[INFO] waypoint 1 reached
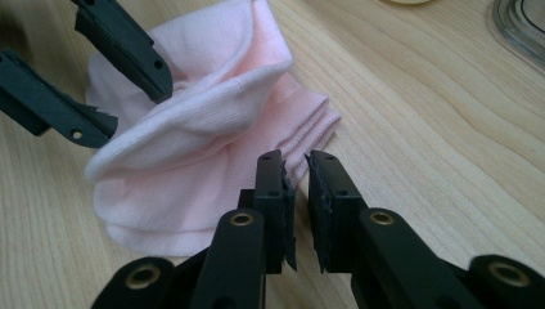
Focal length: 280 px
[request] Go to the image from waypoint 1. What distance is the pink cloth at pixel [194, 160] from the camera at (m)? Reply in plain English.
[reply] The z-distance from the camera to the pink cloth at pixel [194, 160] is 0.094 m.
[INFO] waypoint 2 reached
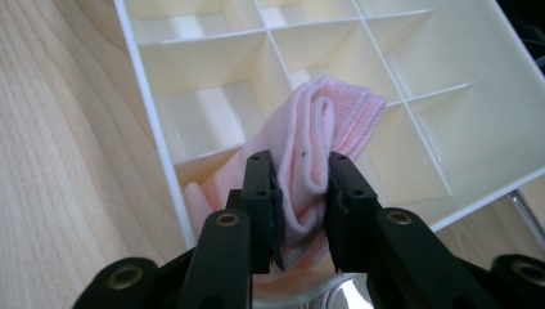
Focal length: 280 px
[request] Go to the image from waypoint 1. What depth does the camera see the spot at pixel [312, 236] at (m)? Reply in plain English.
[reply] From where the picture was taken, the spot at pixel [312, 236] is about 0.094 m away.
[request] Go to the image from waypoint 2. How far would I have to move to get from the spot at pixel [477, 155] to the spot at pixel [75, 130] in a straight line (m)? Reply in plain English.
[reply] The vector from the spot at pixel [477, 155] to the spot at pixel [75, 130] has a length of 0.247 m.
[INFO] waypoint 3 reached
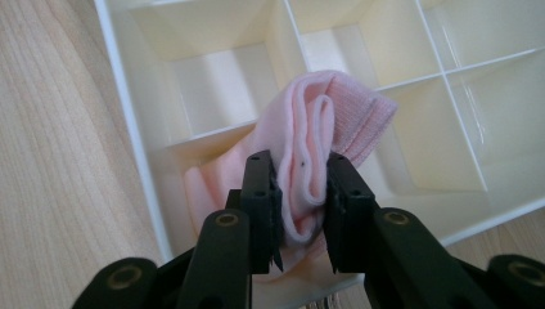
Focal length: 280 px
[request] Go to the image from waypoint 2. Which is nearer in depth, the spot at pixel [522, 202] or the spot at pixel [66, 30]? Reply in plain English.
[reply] For the spot at pixel [522, 202] versus the spot at pixel [66, 30], closer to the camera is the spot at pixel [66, 30].
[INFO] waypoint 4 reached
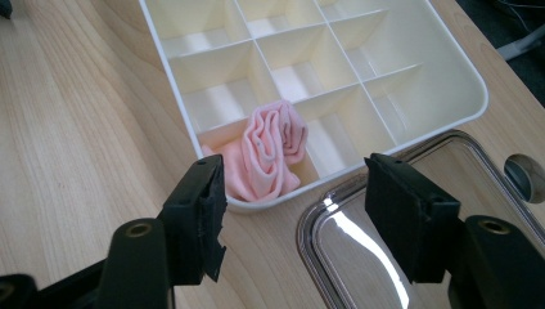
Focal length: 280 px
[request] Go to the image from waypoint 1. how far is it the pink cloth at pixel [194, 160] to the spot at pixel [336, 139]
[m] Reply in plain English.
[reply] distance from the pink cloth at pixel [194, 160] to the spot at pixel [336, 139] is roughly 0.060 m
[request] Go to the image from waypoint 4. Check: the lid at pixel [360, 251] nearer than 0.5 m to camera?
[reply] yes
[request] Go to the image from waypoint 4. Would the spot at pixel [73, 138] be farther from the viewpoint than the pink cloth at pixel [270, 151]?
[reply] yes
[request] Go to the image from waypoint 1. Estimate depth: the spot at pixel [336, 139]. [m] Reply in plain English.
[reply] The distance from the camera to the spot at pixel [336, 139] is 0.120 m.
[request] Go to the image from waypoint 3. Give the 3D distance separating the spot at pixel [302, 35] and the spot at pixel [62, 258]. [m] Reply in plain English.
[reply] The 3D distance between the spot at pixel [302, 35] and the spot at pixel [62, 258] comes to 0.180 m.
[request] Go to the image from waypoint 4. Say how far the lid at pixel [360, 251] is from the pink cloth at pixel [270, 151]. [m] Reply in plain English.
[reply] The straight-line distance between the lid at pixel [360, 251] and the pink cloth at pixel [270, 151] is 0.116 m.
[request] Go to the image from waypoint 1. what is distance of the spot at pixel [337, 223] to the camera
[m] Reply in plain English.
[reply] From where the picture was taken, the spot at pixel [337, 223] is about 0.071 m away.
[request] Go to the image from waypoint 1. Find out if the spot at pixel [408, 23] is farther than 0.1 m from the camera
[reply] yes
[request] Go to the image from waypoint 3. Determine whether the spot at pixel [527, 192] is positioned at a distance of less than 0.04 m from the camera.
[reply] no
